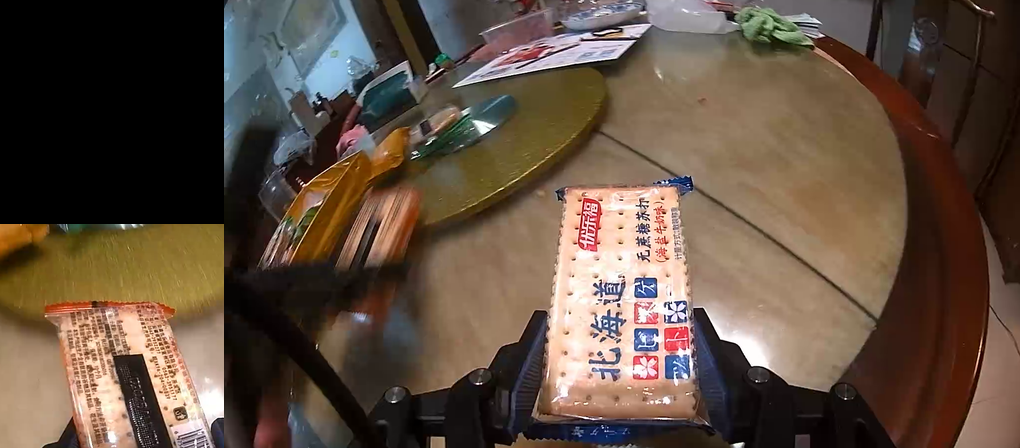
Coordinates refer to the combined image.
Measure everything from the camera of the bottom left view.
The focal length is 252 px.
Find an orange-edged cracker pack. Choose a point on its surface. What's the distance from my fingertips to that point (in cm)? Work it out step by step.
Where the fingertips would meet: at (148, 426), depth ≈ 13.1 cm
Orange-edged cracker pack: at (126, 385), depth ≈ 10.4 cm
Forward = object depth − fingertip depth = 10.4 − 13.1 = -2.7 cm
Right of the fingertips ≈ -0.9 cm
Down from the fingertips ≈ -2.5 cm
Total distance = √(forward² + right² + down²) = √((-2.7)² + (-0.9)² + (-2.5)²) = 3.8 cm
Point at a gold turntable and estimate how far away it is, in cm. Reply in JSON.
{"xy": [171, 254], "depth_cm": 19.0}
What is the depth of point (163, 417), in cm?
10.1
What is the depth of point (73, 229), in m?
0.184
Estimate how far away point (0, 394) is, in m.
0.158
